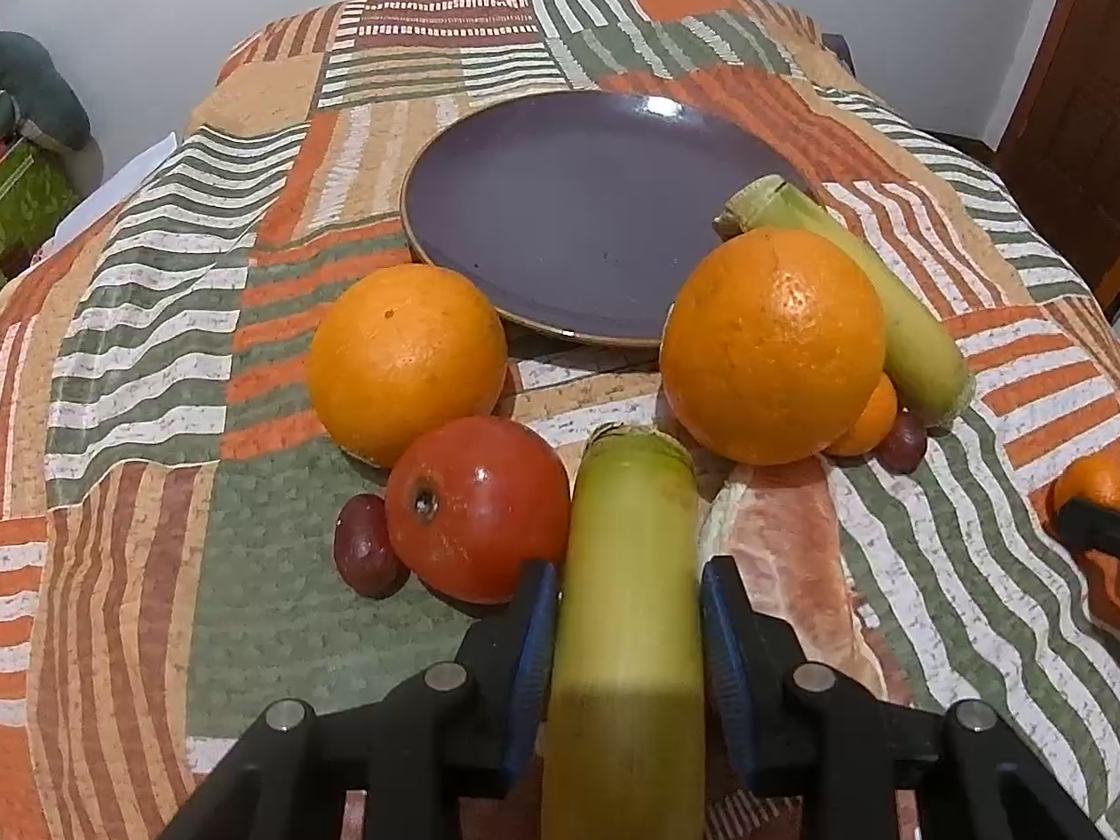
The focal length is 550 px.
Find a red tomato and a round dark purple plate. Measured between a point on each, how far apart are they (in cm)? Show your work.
Red tomato: at (480, 495), depth ≈ 11.9 cm
Round dark purple plate: at (578, 206), depth ≈ 23.6 cm
Gap in the image plane ≈ 12.0 cm
Depth gap = 23.6 − 11.9 = 11.7 cm
Distance = √(gap in the image plane² + depth gap²) = √(12.0² + 11.7²) = 16.8 cm
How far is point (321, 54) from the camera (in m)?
0.33
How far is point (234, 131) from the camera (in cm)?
27.5
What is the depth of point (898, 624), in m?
0.14
